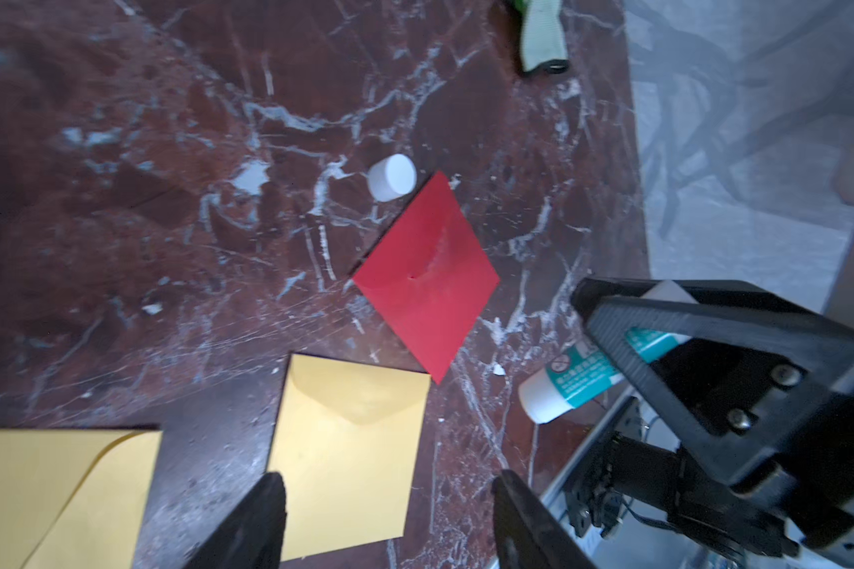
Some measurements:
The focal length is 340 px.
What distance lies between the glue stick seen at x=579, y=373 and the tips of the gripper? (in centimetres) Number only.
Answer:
10.8
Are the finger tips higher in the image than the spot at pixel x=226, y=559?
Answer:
yes
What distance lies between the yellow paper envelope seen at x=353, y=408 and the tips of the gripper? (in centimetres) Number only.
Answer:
12.4
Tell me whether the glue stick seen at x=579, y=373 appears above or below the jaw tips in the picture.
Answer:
above
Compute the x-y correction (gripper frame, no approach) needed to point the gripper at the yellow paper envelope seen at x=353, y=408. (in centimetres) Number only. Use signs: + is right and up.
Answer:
[-2.3, -6.9]
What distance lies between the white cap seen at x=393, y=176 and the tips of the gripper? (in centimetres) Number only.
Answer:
16.6
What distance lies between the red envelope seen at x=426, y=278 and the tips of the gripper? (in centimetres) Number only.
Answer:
16.9
